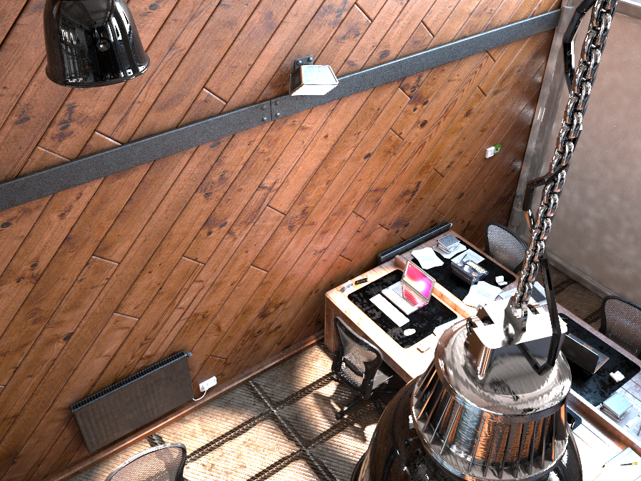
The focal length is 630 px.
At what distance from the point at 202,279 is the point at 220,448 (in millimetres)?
1595

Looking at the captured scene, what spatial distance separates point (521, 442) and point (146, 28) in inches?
141

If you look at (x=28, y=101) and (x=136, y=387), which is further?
(x=136, y=387)

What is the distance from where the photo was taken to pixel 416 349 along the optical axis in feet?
18.4

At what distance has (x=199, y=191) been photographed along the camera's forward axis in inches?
186

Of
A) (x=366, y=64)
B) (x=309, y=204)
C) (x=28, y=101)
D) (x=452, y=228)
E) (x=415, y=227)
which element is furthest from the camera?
(x=452, y=228)

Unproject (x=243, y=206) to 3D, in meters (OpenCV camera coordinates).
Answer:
(-0.62, -0.27, 5.08)

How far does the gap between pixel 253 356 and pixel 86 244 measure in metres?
2.33

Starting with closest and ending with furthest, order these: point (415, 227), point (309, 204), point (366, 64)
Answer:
point (366, 64) < point (309, 204) < point (415, 227)

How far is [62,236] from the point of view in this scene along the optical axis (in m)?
4.24

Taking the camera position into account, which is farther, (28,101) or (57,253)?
(57,253)

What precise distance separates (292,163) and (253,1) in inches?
54.5

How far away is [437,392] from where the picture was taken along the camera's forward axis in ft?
3.29

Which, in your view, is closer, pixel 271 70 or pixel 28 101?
pixel 28 101

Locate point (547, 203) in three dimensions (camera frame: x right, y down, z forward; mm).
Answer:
(280, -46, 780)

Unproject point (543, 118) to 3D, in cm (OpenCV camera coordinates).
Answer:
(244, -133, 695)

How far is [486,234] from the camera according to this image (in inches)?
263

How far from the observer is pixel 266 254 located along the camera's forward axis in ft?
18.2

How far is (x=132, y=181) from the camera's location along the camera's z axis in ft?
14.3

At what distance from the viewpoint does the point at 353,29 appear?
4.82 m

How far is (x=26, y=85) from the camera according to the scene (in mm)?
3600

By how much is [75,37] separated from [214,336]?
3.57 meters

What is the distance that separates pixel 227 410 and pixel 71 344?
1.79 meters
